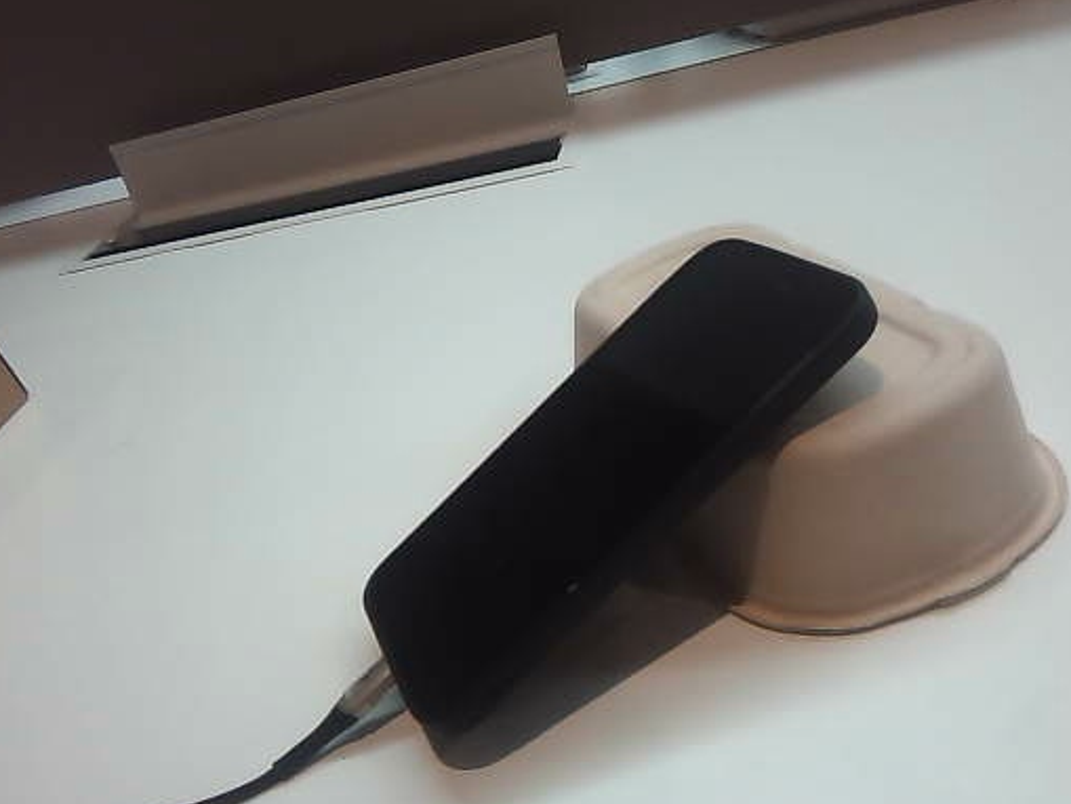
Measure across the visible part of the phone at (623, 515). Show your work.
Real span ≈ 16.4 cm
Endpoints: (419, 720), (858, 281)
Apparent span = √((858 - 419)² + (720 - 281)²) = 621 px
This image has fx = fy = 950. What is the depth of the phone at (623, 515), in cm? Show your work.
Distance from the camera = focal length · real span / apparent span = 950 · 16.4 / 621 = 25.1 cm
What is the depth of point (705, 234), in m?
0.366
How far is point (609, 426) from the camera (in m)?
0.272
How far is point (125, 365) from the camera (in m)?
0.547
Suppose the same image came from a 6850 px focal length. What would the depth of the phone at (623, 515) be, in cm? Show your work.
Distance from the camera = focal length · real span / apparent span = 6850 · 16.4 / 621 = 180.9 cm
